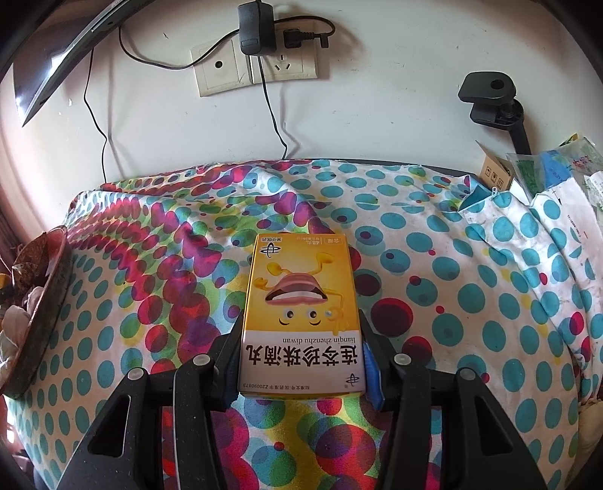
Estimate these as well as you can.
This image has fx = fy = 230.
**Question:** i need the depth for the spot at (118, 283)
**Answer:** About 0.182 m

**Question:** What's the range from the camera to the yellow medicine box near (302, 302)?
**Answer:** About 0.101 m

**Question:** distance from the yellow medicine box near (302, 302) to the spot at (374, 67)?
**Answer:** About 0.287 m

